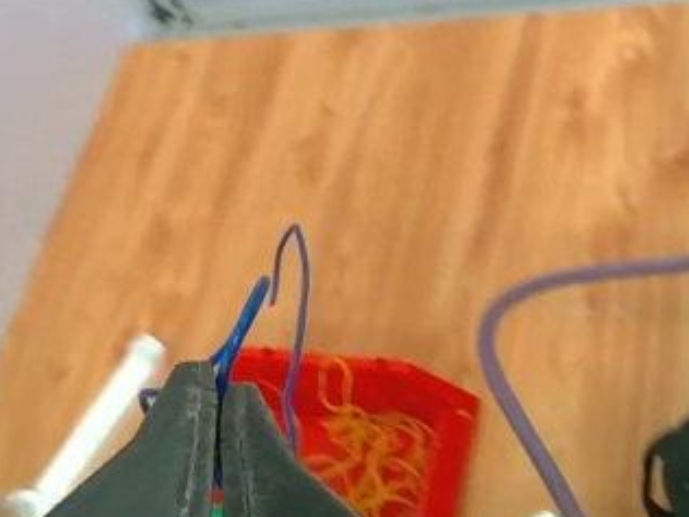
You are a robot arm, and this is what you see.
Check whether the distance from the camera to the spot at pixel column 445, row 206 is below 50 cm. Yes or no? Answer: No.
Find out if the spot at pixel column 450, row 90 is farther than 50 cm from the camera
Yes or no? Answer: Yes.
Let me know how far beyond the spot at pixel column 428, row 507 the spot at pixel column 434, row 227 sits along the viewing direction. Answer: 16.3 cm.
